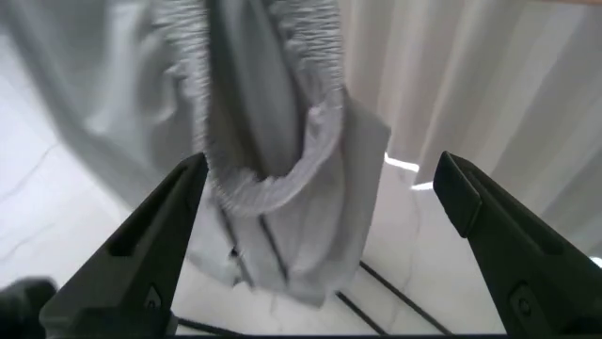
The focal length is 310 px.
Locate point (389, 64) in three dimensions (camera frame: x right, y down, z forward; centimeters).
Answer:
(36.3, -42.7, 122.4)

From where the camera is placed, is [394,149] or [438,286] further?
[394,149]

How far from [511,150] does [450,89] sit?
29.3 cm

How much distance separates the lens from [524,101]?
36.53 inches

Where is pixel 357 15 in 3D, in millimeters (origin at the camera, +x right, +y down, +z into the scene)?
(224, -598, 1168)

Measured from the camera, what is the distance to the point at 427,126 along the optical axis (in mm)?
1258

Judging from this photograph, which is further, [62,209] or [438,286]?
[62,209]

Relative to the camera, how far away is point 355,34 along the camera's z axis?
1225 mm

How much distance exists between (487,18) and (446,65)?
0.646ft

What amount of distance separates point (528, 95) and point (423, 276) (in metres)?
0.69

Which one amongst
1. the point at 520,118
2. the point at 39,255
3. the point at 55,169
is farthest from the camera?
the point at 55,169

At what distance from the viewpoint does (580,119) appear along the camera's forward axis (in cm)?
84.8

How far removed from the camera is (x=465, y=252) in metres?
1.14

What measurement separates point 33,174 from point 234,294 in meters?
1.25

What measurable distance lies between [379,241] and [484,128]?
56.6 cm

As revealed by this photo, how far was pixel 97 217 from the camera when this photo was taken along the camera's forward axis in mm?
1323

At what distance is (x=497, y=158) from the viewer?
109.2 centimetres

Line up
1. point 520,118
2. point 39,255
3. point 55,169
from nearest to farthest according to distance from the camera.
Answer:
point 520,118 → point 39,255 → point 55,169

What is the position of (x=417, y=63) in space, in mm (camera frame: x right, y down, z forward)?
(436, -397, 1126)

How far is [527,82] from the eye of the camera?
2.931 ft

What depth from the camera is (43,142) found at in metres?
1.64

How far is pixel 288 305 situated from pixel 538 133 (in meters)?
0.99

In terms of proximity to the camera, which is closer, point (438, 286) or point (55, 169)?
point (438, 286)
